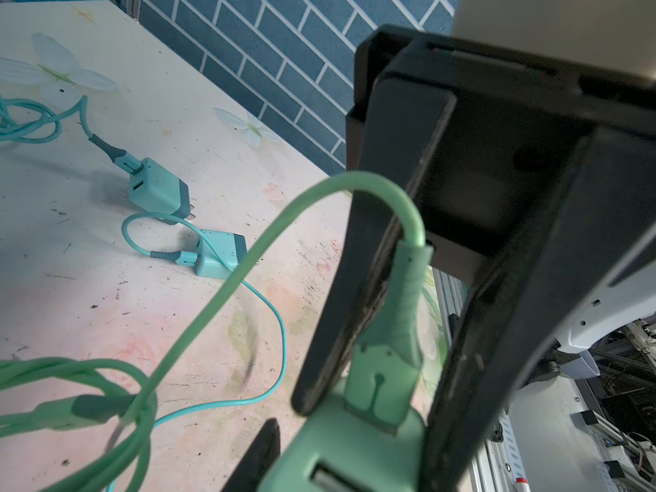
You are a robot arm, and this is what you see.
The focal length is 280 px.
How long would a straight line from point column 225, row 17 to point column 441, row 451 be (centimeters)? 63.7 centimeters.
Estimate the camera's range to point column 218, row 437. Report lengths in centimeters. 20.3 centimeters.
How far apart are point column 212, row 356 and point column 135, row 322 in real space, point to point (centimeters)? 6.4 centimeters.
For the log: distance between point column 283, row 149 and point column 218, row 437 (centimeters)? 42.9 centimeters.
